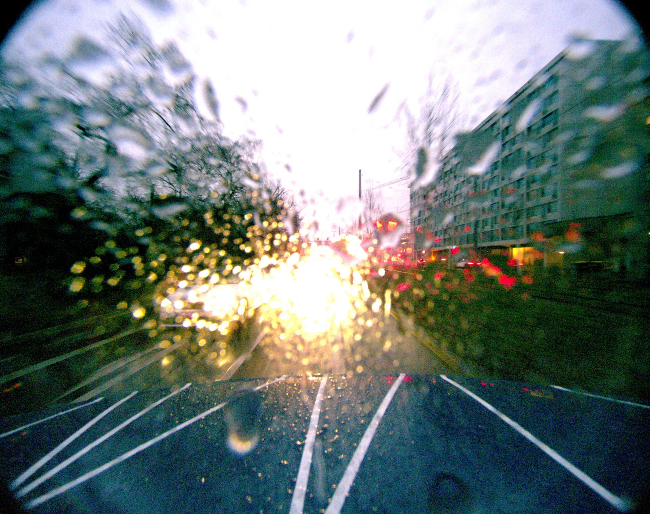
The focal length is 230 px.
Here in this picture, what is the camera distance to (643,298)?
8.31m

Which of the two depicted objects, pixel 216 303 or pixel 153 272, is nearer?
pixel 216 303

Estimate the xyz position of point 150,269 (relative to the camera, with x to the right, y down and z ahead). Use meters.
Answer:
(-8.34, 0.48, 10.85)

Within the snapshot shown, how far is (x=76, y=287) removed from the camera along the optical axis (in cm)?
830

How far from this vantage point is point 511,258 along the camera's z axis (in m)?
46.0

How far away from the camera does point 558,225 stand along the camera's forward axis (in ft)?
104

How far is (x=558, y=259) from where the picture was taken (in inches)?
1526

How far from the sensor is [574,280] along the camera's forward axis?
1367cm

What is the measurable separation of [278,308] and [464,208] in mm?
64915

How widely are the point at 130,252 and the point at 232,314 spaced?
8.70 meters

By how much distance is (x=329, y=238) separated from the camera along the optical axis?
238 ft

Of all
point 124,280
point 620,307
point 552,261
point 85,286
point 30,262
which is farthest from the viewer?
point 552,261

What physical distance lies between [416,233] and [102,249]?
1437 inches

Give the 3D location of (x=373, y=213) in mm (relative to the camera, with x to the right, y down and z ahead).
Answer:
(3451, -3313, 16630)

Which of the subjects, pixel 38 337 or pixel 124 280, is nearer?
pixel 38 337

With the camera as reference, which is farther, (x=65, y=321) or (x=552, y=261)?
(x=552, y=261)

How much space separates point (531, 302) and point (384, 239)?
2011 inches

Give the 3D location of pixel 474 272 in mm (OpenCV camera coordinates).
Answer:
(14379, 1265, 22196)

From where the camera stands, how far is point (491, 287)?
11422mm

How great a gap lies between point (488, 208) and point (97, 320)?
61556 millimetres

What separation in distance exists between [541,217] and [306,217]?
40.6 m

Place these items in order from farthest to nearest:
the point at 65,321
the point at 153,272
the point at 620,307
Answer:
the point at 153,272 → the point at 620,307 → the point at 65,321

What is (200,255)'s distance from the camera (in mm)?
16103
